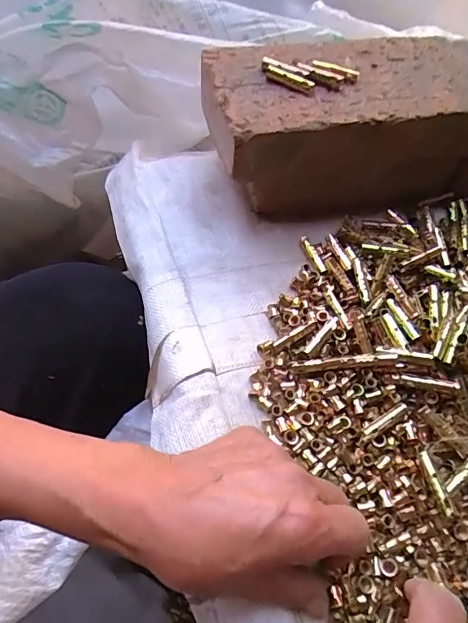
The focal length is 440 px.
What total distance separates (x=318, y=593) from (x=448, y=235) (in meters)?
0.308

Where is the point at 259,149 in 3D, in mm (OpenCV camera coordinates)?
(19, -124, 335)

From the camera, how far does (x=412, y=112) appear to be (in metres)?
0.356

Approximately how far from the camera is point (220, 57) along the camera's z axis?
373 mm

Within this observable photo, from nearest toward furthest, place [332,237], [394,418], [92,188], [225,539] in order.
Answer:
[225,539] < [394,418] < [332,237] < [92,188]

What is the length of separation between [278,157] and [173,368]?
0.185 m

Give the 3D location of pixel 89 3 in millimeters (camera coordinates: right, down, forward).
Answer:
(-158, -335, 477)

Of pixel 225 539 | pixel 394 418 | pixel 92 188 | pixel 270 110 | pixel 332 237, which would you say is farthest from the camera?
pixel 92 188

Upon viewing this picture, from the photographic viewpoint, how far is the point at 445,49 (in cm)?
40.9

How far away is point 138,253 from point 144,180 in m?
0.082

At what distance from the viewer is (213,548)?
0.206 meters

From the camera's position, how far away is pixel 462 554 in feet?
0.874

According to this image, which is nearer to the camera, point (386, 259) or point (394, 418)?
point (394, 418)

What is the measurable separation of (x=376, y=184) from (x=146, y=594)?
1.658 ft

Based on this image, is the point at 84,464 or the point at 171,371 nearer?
the point at 84,464

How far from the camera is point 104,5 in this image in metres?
0.476

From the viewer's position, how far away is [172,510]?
0.212 metres

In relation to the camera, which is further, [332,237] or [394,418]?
[332,237]

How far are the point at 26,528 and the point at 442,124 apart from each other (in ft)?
1.501

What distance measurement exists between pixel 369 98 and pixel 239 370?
0.249m

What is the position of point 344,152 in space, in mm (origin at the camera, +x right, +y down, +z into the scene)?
(93, -133, 366)

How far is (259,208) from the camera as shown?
41.0 cm

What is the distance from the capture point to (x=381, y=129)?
0.354 meters
